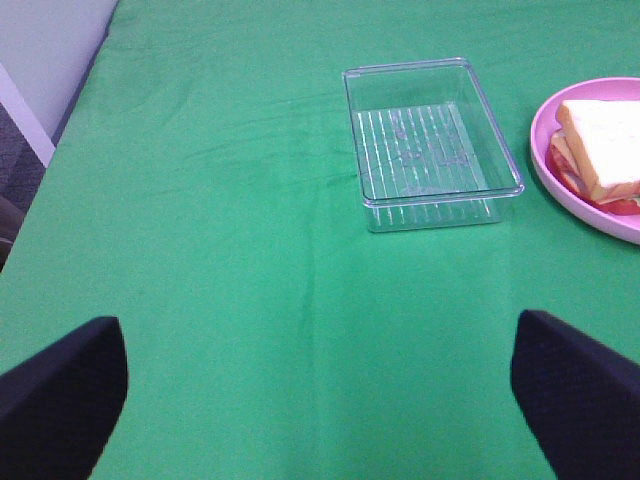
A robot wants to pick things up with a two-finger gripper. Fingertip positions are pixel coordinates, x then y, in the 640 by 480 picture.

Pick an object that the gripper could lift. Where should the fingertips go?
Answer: [[458, 139], [506, 133]]

